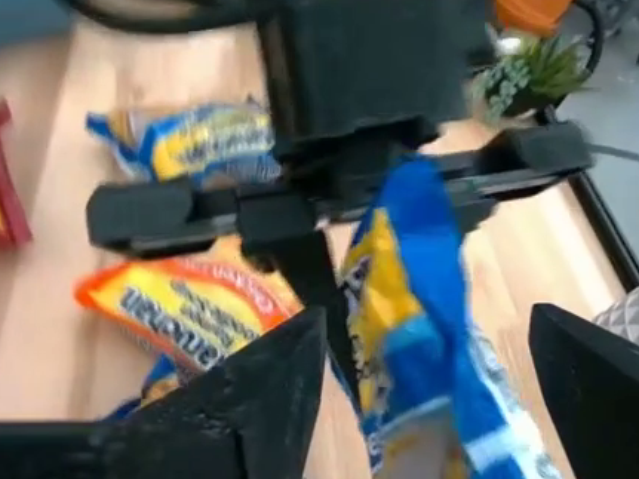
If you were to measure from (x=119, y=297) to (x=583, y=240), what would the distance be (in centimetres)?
45.6

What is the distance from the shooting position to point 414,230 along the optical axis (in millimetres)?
111

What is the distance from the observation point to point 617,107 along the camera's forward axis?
271.2cm

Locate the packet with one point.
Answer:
[414,298]

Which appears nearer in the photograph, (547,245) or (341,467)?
(341,467)

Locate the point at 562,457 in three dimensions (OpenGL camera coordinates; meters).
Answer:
(0.183, -0.164, -0.337)

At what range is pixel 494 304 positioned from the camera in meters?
0.406

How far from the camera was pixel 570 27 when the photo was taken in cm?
302.5

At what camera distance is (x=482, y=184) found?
182mm

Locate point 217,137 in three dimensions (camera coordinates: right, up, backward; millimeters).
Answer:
(-67, 69, -335)

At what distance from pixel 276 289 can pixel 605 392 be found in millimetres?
254

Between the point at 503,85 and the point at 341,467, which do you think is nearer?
the point at 341,467

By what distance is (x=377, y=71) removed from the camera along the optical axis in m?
0.122

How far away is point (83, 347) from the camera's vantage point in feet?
0.967

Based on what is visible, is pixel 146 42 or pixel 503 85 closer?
pixel 146 42

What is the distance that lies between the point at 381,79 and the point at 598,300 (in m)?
0.433

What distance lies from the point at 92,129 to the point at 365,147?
0.276m

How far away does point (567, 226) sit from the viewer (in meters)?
0.505
